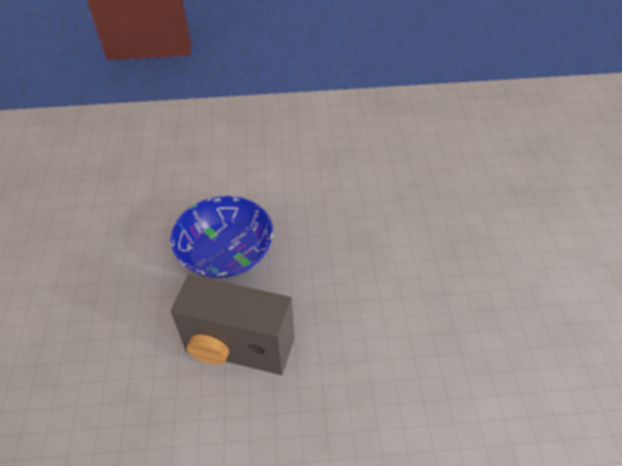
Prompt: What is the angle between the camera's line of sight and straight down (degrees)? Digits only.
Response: 39

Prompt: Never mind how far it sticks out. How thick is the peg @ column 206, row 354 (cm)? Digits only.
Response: 2.9

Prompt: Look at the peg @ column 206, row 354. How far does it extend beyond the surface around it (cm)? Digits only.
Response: 0.7

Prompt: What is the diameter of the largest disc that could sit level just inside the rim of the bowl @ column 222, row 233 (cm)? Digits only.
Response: 7.9

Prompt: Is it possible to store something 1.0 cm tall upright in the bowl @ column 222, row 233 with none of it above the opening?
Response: Yes.

